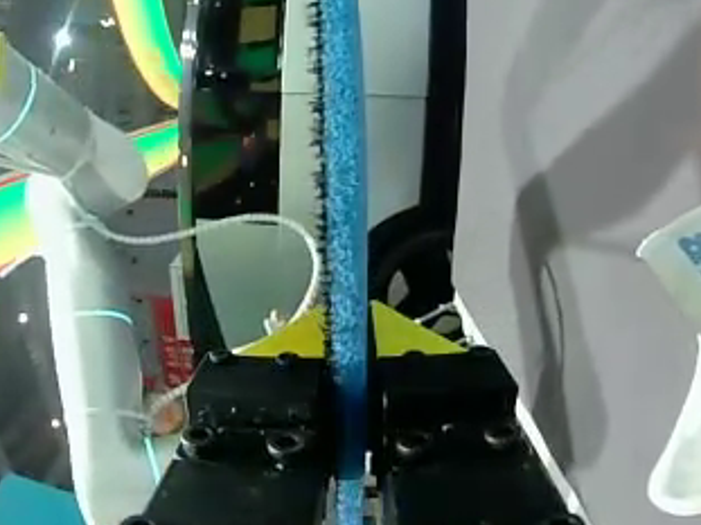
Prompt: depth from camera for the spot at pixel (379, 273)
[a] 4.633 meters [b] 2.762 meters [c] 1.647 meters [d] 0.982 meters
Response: b

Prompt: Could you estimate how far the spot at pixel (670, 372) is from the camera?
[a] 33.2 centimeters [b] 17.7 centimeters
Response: a

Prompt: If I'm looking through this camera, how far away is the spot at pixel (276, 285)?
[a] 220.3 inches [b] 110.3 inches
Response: b

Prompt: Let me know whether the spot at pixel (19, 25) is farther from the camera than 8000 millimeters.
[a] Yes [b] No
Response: b

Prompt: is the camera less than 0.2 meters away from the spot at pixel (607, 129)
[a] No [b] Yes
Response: a

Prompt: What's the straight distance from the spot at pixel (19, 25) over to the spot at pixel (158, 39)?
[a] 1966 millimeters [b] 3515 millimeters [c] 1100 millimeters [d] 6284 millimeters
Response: a

